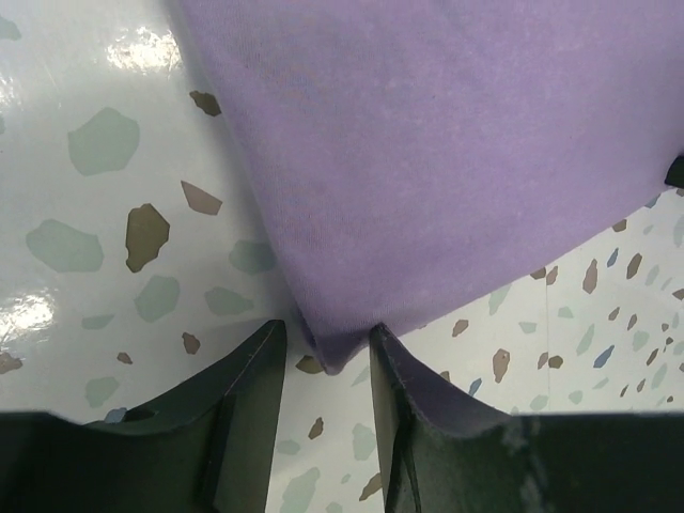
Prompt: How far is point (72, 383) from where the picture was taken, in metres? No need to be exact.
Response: It's 0.13 m away.

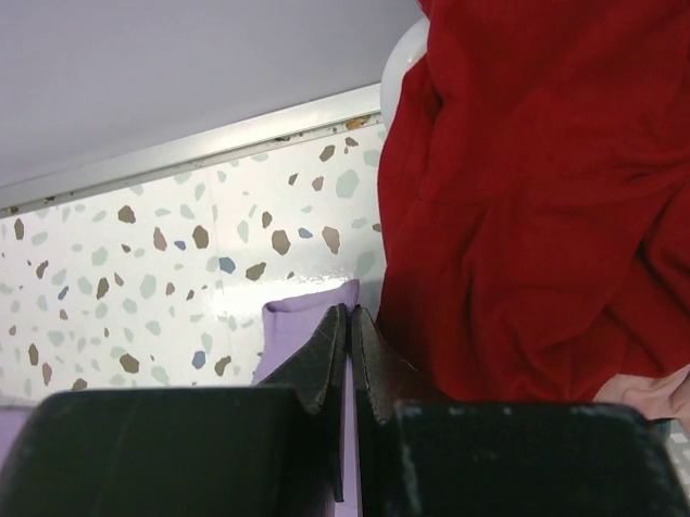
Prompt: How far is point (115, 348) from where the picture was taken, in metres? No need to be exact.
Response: It's 0.37 m away.

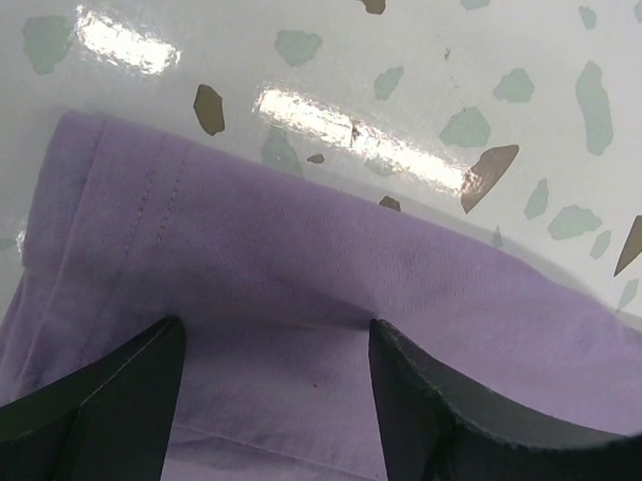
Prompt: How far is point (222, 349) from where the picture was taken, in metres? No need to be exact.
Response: It's 0.16 m away.

